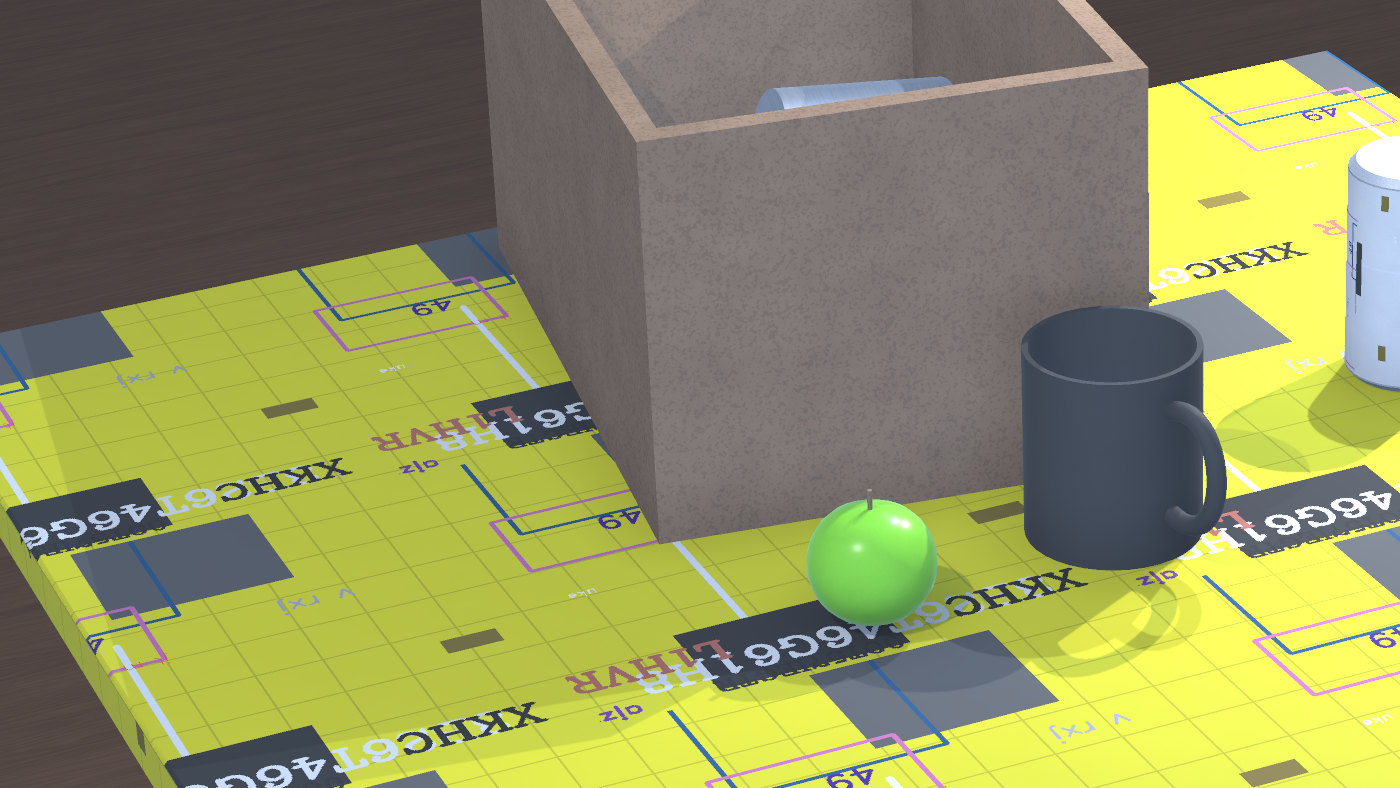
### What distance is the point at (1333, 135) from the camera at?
Close to 2.72 m.

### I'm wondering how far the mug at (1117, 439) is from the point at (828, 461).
Straight line: 0.16 m.

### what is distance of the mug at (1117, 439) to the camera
Looks like 2.22 m.

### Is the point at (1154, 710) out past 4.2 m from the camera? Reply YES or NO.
NO

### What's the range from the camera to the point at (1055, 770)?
Close to 2.09 m.

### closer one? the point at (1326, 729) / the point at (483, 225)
It's the point at (1326, 729).

